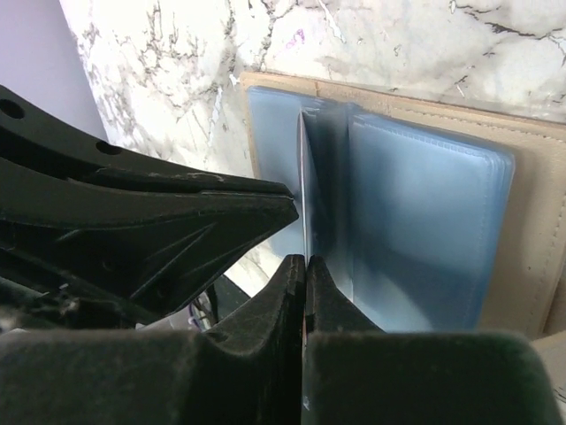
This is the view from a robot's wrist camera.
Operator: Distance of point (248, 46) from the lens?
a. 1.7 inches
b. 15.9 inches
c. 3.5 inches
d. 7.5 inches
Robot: d. 7.5 inches
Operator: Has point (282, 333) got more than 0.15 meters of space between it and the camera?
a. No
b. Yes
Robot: a. No
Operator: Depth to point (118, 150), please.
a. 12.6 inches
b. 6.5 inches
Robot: b. 6.5 inches
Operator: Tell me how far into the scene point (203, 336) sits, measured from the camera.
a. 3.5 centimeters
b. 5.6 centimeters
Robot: a. 3.5 centimeters
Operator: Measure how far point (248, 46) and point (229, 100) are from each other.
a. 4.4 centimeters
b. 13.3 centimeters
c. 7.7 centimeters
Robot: a. 4.4 centimeters
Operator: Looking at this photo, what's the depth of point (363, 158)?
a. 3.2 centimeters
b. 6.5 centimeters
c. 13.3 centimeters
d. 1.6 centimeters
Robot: c. 13.3 centimeters
